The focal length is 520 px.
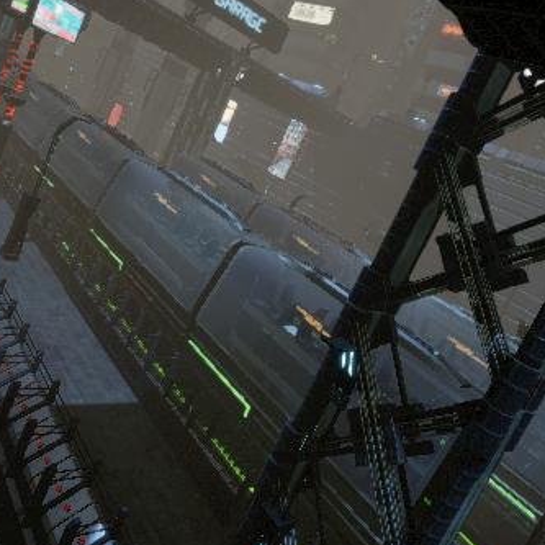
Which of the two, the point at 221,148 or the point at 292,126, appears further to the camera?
the point at 221,148

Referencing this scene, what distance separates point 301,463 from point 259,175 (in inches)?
1715

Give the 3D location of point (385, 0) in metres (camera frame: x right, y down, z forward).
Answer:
(14.85, -35.78, 65.28)

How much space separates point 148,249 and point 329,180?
28944 millimetres

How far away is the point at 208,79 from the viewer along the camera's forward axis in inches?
1480

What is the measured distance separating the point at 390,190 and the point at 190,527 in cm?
3336

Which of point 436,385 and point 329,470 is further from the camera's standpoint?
point 436,385

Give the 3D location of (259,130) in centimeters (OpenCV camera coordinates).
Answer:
(-127, -1477, 5255)

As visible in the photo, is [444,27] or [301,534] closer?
[301,534]

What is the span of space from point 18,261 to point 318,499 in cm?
1477

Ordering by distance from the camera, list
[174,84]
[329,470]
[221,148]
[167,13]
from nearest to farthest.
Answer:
[329,470]
[167,13]
[174,84]
[221,148]

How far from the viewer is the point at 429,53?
50544mm

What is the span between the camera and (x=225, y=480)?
1199 centimetres

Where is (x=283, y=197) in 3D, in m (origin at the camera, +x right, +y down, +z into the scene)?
(1.14, -7.24, 48.42)

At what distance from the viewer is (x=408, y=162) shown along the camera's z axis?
3947 cm

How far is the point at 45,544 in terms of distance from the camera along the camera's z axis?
30.8ft

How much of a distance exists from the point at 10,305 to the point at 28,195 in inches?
235

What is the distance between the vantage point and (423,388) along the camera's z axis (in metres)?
17.9

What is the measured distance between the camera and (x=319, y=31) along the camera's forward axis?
66.5 metres

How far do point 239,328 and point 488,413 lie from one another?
430 inches

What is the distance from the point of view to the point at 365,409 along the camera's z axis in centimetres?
810

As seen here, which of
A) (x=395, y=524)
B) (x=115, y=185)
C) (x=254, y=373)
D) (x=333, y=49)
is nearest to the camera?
(x=395, y=524)

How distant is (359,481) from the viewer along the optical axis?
467 inches
